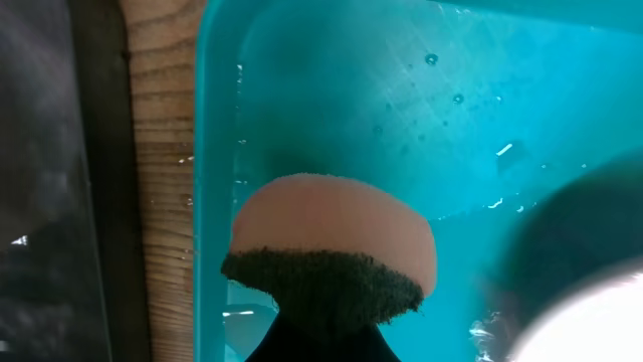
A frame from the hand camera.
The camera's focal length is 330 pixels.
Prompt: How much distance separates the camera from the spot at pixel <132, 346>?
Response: 18.5 centimeters

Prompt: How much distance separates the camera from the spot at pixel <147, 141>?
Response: 16.1 centimeters

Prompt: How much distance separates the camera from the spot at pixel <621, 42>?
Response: 13.8 centimeters

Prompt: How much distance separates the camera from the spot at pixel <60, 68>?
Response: 14.7 centimeters

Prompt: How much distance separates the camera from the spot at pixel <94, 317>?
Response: 19.4 centimeters

